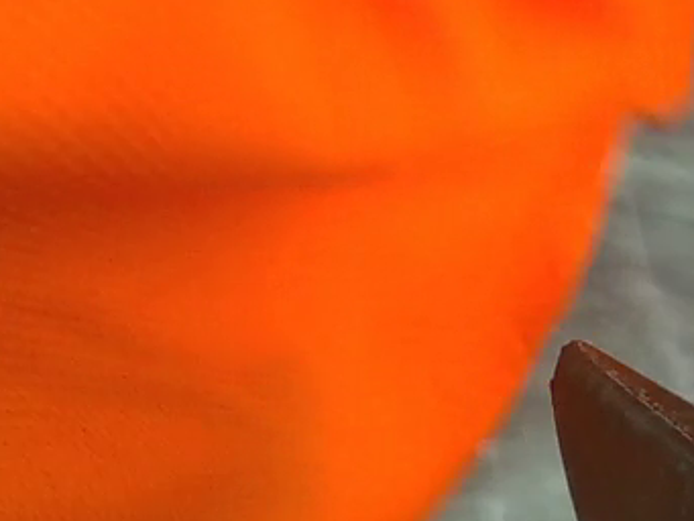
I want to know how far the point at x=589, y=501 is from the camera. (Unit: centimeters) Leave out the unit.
12.8

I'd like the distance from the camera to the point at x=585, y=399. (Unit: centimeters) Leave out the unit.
13.0

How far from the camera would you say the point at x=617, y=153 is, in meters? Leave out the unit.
0.427

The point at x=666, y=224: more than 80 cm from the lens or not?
No

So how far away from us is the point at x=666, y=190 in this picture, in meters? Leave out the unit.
0.414

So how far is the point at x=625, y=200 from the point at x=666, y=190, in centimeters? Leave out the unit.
2.1

